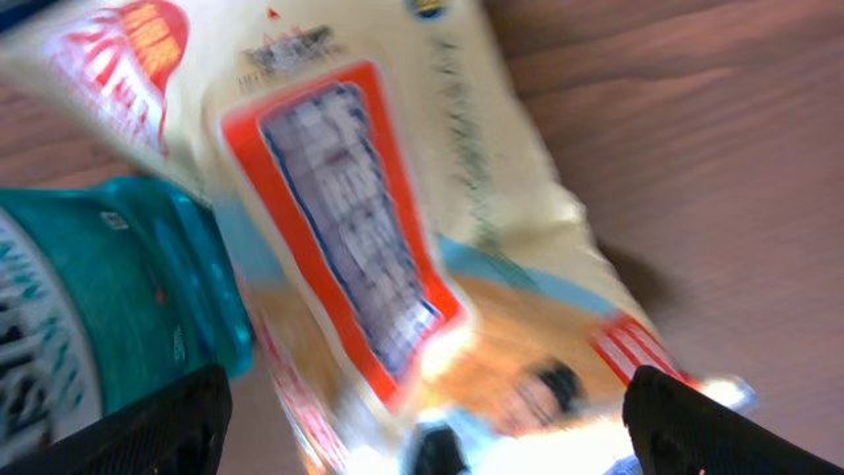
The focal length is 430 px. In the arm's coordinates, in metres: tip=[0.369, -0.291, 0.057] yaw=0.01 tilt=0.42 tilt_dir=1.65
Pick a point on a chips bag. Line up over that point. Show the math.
Chips bag: pixel (455, 330)
Spot straight below the gripper: (424, 357)
Offset right in the picture ≈ 0.009 m
Offset up in the picture ≈ 0.007 m
Picture right, in the arm's axes = (cos(yaw), sin(yaw)) = (cos(0.01), sin(0.01)) = (1.000, 0.010)
Picture up, in the arm's axes = (-sin(yaw), cos(yaw)) = (-0.010, 1.000)
Move = offset right · picture right + offset up · picture up = 0.009 · (1.000, 0.010) + 0.007 · (-0.010, 1.000) = (0.009, 0.007) m
Goal = tip + move = (0.369, -0.291) + (0.009, 0.007) = (0.378, -0.284) m
Length of the move = √(0.009² + 0.007²) = 0.011 m
Already lined up (within 0.02 m)? 0.011 < 0.02, so yes
